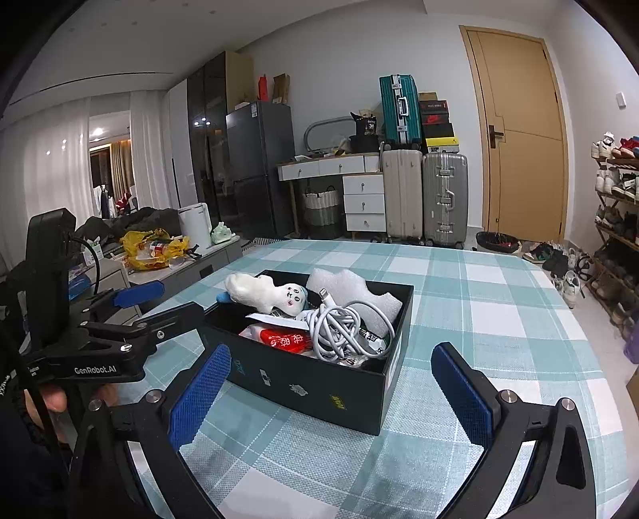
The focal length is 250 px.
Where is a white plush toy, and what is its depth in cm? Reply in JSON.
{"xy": [249, 290], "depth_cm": 22.0}
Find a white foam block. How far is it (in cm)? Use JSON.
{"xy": [347, 287], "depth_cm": 22.7}
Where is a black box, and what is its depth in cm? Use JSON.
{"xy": [340, 395], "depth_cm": 15.3}
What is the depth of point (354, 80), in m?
1.81
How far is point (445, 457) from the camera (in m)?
0.13
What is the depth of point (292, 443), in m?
0.16
